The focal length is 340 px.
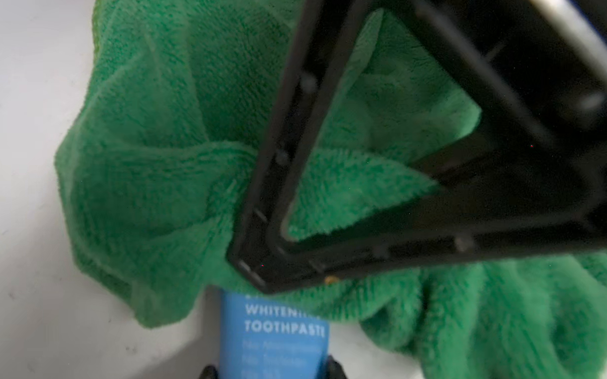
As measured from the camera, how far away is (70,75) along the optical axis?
141 millimetres

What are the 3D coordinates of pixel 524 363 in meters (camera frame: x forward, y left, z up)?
(0.072, -0.043, -0.032)

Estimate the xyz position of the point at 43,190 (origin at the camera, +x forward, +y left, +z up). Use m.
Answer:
(0.120, 0.101, 0.000)

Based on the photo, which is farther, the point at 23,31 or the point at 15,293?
the point at 23,31

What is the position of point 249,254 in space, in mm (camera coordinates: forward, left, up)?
(76, 13, -14)

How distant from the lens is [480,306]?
0.07 metres

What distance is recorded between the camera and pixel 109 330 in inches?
4.13

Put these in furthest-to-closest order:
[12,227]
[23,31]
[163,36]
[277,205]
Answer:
[23,31], [12,227], [163,36], [277,205]

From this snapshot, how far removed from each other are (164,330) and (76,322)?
30mm

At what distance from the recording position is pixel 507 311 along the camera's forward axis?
0.07 metres

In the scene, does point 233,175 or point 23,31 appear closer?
point 233,175

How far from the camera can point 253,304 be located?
0.09m

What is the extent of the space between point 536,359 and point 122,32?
126mm

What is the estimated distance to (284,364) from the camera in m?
0.08

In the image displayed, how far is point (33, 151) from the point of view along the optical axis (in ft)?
0.41

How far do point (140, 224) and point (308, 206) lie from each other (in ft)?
0.12

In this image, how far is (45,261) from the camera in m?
0.11

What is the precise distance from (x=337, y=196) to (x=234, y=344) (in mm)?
44

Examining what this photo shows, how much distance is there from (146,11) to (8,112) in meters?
0.09

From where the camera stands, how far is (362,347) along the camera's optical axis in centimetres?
10.9

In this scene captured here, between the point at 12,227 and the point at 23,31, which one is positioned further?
the point at 23,31

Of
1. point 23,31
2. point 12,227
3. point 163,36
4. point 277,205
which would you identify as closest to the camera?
point 277,205
